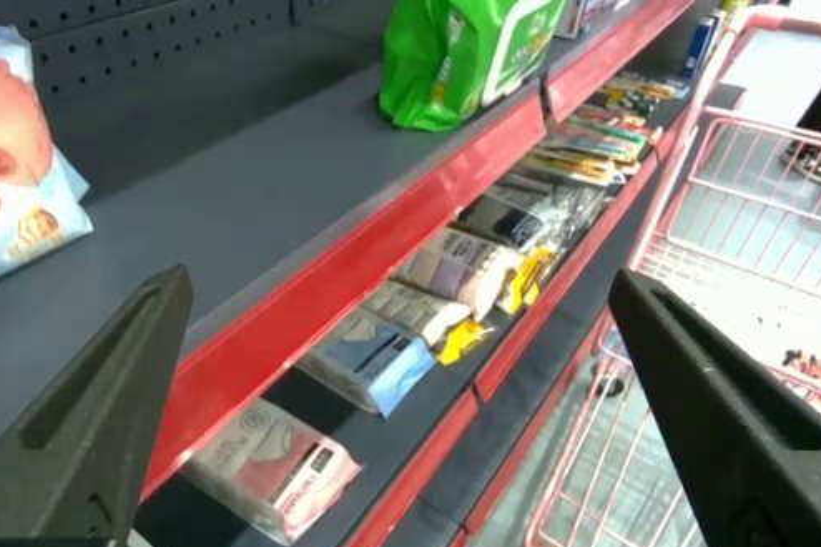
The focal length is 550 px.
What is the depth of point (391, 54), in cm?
41.1
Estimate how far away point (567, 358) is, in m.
1.328
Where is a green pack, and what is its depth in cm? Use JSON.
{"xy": [466, 44], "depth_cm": 37.1}
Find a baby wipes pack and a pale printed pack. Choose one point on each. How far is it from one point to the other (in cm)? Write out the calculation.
Baby wipes pack: at (369, 359), depth ≈ 75.1 cm
Pale printed pack: at (270, 468), depth ≈ 64.1 cm
Offset across the image ≈ 16.6 cm
Depth offset = 75.1 - 64.1 = 11.0 cm
Straight-line distance = √(offset across the image² + depth offset²) = √(16.6² + 11.0²) = 19.9 cm
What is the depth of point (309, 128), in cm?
42.3
